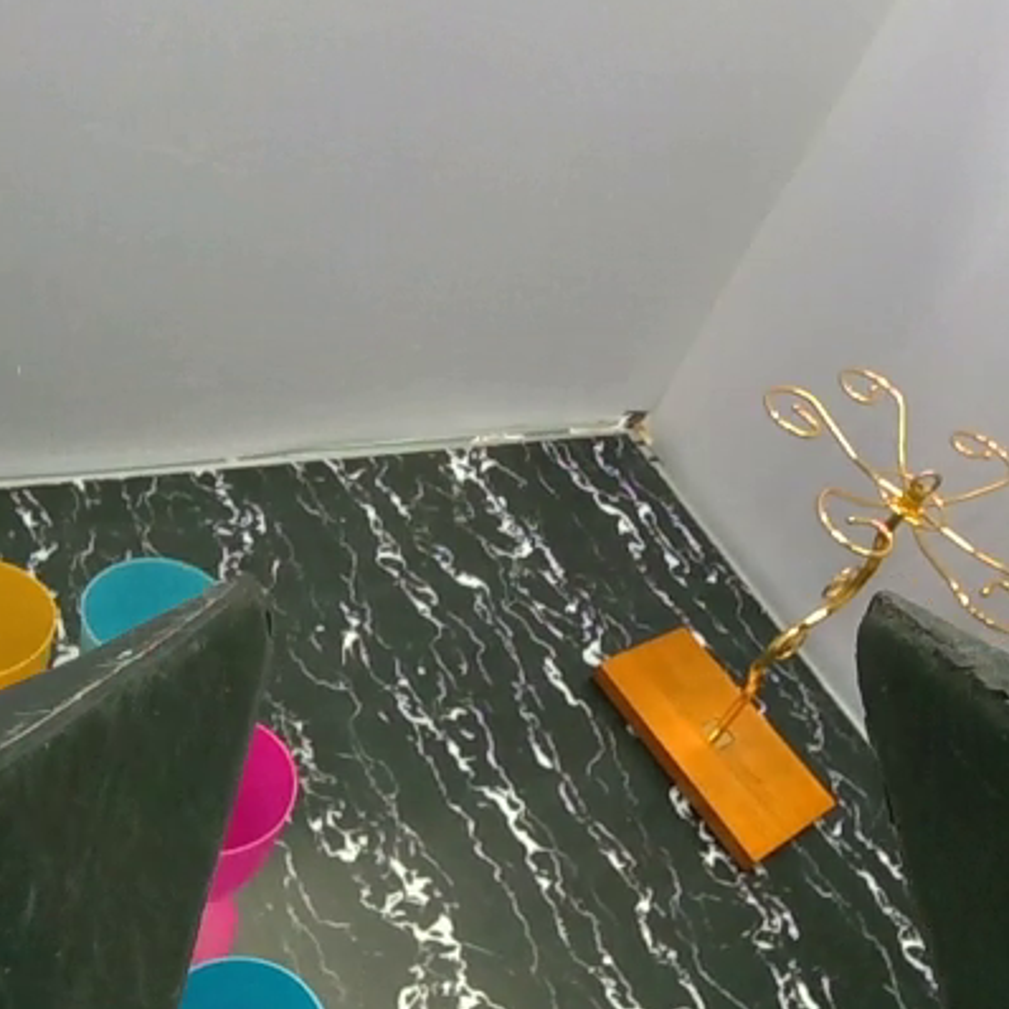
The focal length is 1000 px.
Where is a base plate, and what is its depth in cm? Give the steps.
Location: (754, 792)
Endpoints: (641, 646), (791, 838)
Size in the image = √((791 − 641)² + (838 − 646)²) = 244 px
Real size ≈ 20.8 cm
Depth = focal length × real size ÷ size in the image = 1000 × 20.8 ÷ 244 = 85.2 cm
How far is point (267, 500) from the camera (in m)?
0.90
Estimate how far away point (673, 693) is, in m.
0.89
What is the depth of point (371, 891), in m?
0.67
